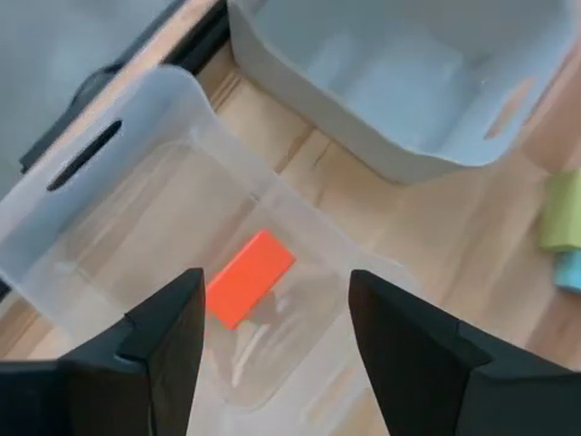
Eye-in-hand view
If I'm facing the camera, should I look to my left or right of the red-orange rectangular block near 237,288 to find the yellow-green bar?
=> left
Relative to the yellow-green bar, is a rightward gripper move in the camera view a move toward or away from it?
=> toward
